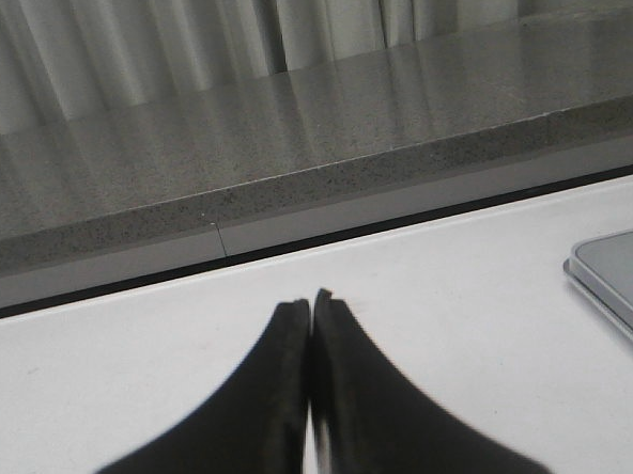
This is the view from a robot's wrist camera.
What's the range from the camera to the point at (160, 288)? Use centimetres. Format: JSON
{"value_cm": 59.3}
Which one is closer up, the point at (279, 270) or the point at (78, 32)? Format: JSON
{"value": "point at (279, 270)"}
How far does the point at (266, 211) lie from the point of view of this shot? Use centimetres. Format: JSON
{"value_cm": 58.2}
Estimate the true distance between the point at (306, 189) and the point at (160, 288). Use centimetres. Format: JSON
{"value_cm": 19.9}
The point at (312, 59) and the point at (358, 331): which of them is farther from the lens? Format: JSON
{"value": "point at (312, 59)"}
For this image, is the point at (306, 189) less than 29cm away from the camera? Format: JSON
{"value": false}
